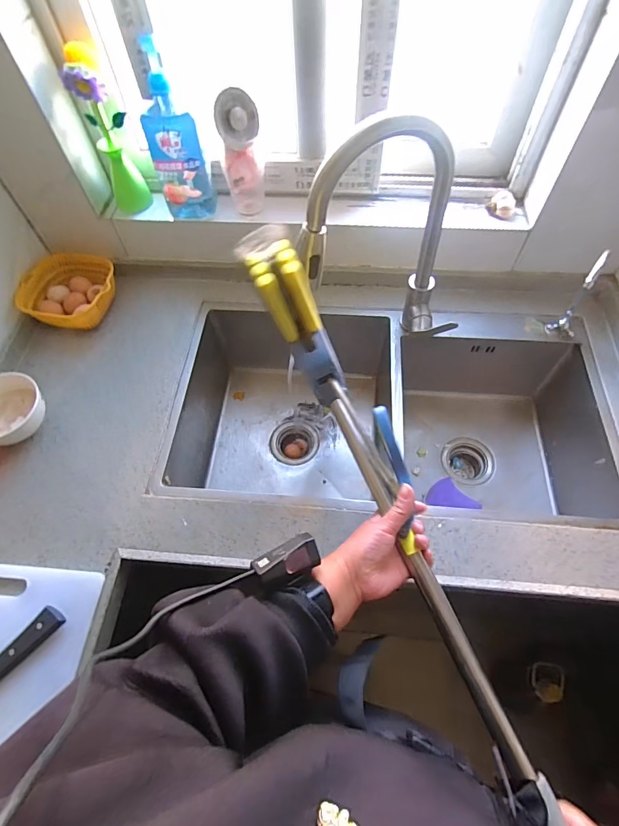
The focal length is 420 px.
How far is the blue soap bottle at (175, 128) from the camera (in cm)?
70.4
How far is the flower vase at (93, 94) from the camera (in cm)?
72.9
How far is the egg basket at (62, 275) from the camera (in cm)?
83.2
